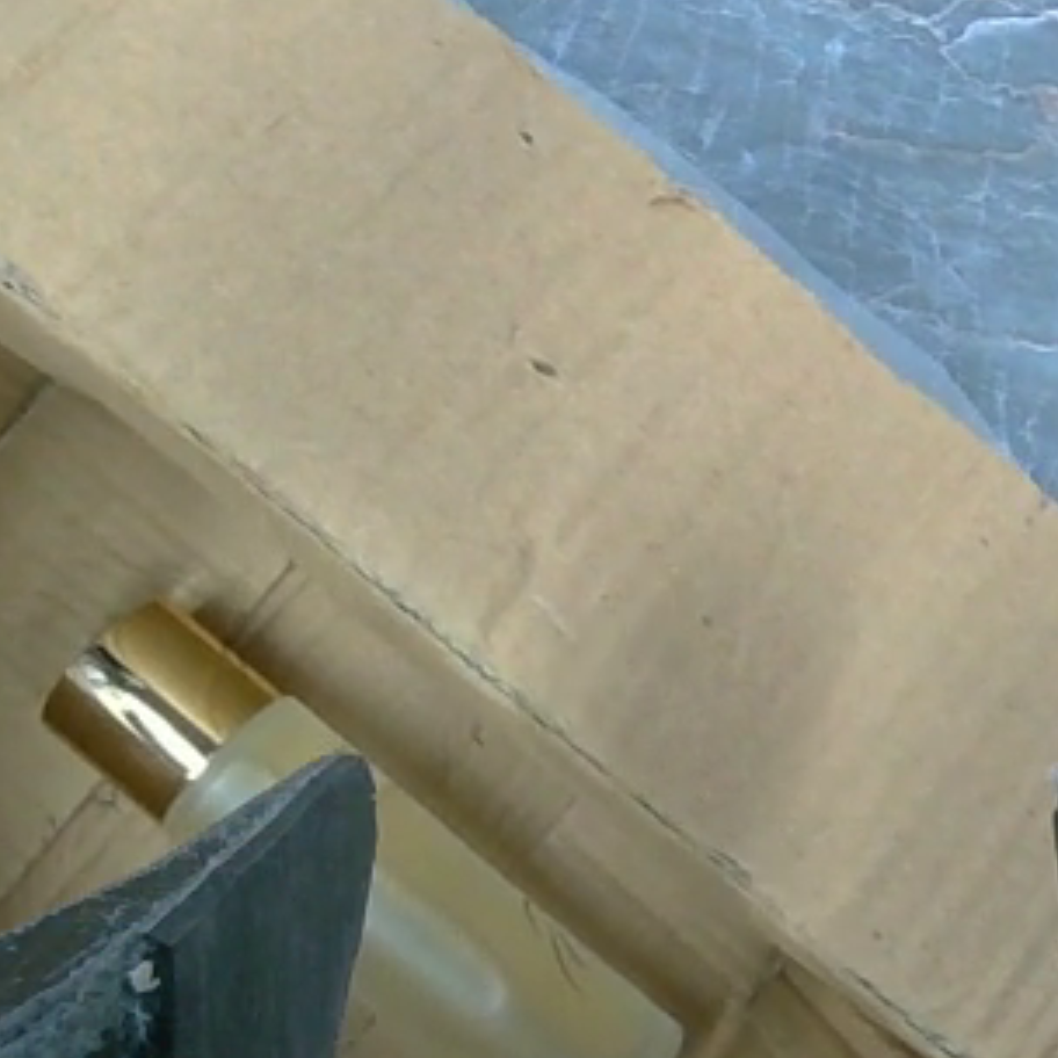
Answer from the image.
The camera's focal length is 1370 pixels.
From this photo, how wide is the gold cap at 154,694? 0.039 metres
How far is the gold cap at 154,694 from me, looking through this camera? 0.313 metres
